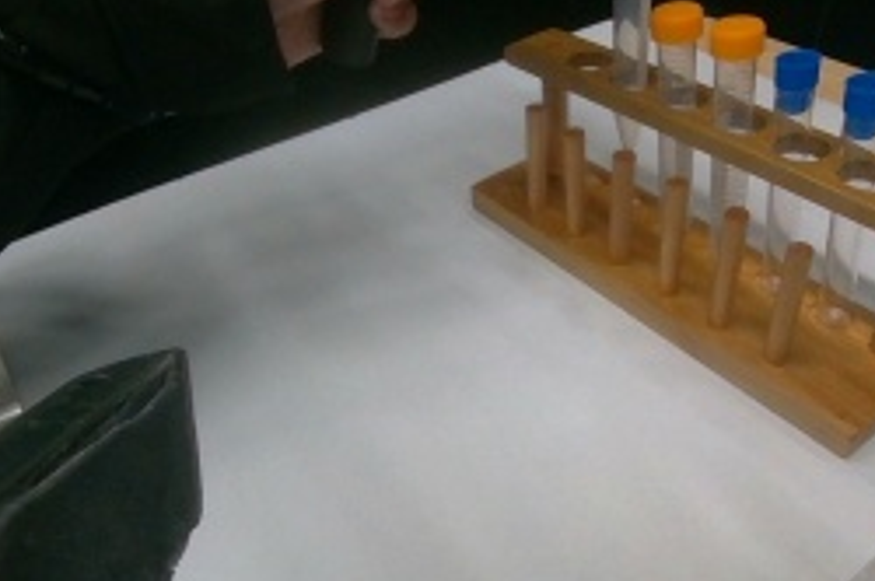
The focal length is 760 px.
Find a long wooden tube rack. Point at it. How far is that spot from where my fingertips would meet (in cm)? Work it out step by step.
Where the fingertips would meet: at (548, 379), depth ~ 11.2 cm
Long wooden tube rack: at (838, 376), depth ~ 30.5 cm
Forward = object depth - fingertip depth = 30.5 - 11.2 = 19.3 cm
Right of the fingertips ~ 13.2 cm
Down from the fingertips ~ 1.0 cm
Straight-line distance = sqrt(forward**2 + right**2 + down**2) = sqrt(19.3**2 + 13.2**2 + 1.0**2) = 23.4 cm
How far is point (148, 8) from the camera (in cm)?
27.4
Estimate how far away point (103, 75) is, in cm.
28.1
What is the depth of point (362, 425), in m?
0.325
